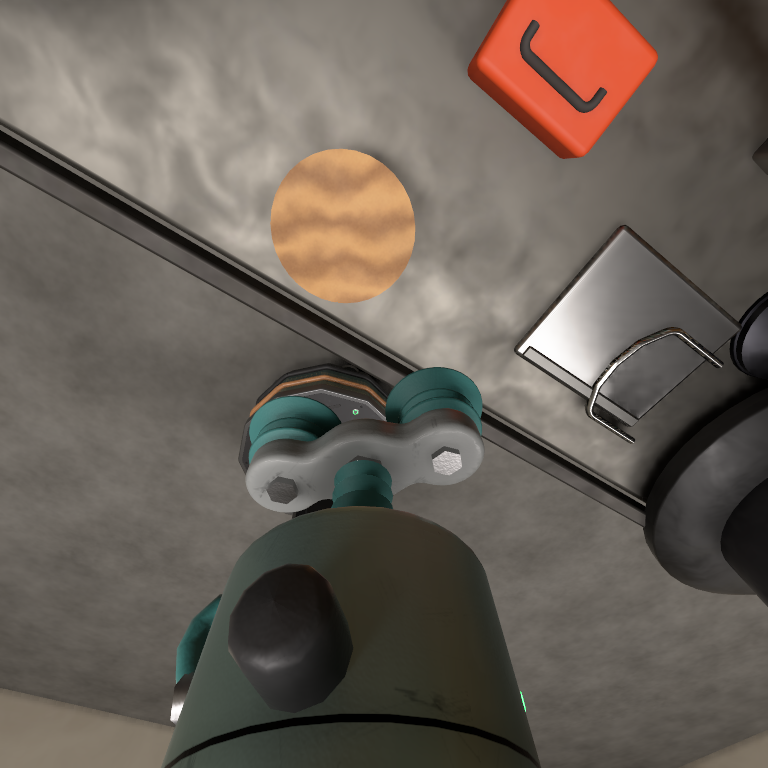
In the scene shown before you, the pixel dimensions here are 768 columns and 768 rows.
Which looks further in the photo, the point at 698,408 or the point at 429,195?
the point at 698,408

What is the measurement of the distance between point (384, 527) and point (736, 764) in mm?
4975

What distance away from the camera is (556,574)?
2006mm

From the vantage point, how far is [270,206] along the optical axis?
409 mm

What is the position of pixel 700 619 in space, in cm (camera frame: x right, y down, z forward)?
(182.6, 135.9, 222.9)

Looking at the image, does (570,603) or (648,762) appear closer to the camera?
(570,603)

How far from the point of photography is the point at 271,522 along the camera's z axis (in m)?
1.780

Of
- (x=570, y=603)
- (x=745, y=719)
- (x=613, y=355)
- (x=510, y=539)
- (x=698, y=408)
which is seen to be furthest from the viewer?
(x=745, y=719)

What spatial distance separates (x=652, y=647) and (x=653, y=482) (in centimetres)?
258.2

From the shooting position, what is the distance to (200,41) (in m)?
0.344

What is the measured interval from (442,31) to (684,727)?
444.8 centimetres

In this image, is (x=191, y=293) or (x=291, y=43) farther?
(x=191, y=293)

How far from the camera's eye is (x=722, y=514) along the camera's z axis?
1.769 feet

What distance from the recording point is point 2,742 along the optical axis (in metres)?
2.266

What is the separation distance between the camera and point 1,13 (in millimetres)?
333

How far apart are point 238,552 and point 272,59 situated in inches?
77.89

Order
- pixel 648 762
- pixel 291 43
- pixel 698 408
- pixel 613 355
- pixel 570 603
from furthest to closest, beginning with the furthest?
1. pixel 648 762
2. pixel 570 603
3. pixel 698 408
4. pixel 613 355
5. pixel 291 43

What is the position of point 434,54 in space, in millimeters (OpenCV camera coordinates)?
(46, -300, 352)

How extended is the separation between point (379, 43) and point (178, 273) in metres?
1.107

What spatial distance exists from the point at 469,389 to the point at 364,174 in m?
0.273

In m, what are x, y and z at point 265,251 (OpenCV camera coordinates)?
(-0.132, -0.148, 0.431)

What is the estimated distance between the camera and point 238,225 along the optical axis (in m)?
0.417

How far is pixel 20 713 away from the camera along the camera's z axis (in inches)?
93.94
